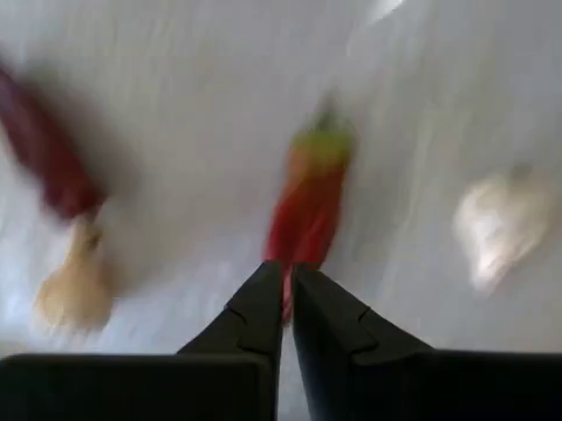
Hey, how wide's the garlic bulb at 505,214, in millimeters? 54 millimeters
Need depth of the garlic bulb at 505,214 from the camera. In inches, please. 7.9 inches
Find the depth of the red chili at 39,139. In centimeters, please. 21.1 centimeters
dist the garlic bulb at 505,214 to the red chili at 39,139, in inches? 10.1 inches
